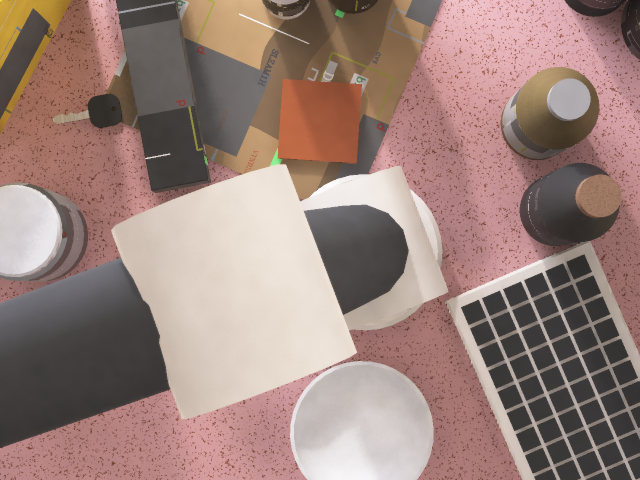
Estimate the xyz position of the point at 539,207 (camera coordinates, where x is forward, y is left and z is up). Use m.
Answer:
(1.314, -0.167, 0.025)

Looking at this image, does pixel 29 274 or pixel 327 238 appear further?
pixel 29 274

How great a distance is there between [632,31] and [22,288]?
1.790ft

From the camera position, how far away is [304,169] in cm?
144.2

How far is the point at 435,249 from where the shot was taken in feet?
4.610

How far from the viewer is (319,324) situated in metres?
0.868

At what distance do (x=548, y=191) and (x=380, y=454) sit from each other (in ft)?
0.927

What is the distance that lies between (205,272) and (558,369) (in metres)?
0.630

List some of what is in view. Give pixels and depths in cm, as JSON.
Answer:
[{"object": "tile", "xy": [319, 121], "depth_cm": 143.5}, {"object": "bottle", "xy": [570, 205], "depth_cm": 125.5}]

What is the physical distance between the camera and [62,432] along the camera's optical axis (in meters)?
1.438

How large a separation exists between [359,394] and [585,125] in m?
0.304

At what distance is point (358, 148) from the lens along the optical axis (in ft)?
4.733

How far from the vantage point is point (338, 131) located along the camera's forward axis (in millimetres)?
1435

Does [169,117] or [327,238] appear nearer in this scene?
[327,238]

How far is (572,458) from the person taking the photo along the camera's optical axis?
4.670 feet

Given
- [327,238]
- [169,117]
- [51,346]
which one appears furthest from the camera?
[169,117]

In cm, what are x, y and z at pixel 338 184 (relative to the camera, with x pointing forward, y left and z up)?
(140.7, -1.5, 4.5)

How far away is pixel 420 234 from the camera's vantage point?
52.11 inches
